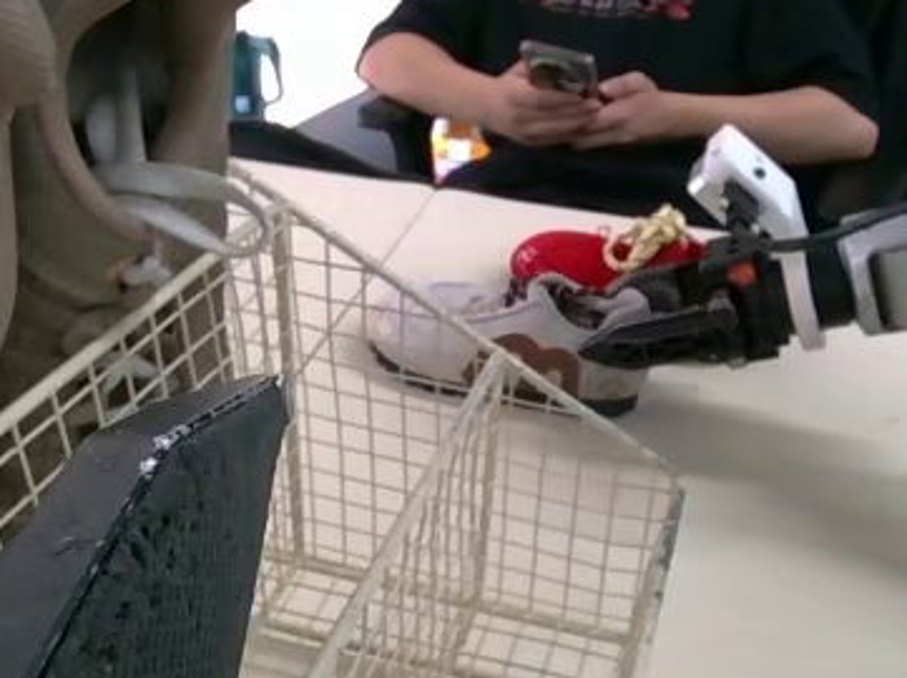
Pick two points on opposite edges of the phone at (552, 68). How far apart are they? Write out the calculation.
Actual size ≈ 7.5 cm
Opposite edges: (524, 62), (595, 78)
Size in pixels = √((595 - 524)² + (78 - 62)²) = 73 px
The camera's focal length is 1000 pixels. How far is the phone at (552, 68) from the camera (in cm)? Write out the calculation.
Distance = focal length · actual size / size in pixels = 1000 · 7.5 / 73 = 102.7 cm
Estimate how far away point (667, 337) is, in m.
0.502
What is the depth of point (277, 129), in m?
0.845
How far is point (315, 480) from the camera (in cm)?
47.3
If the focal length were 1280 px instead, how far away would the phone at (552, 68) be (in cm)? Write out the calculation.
Distance = focal length · actual size / size in pixels = 1280 · 7.5 / 73 = 131.5 cm
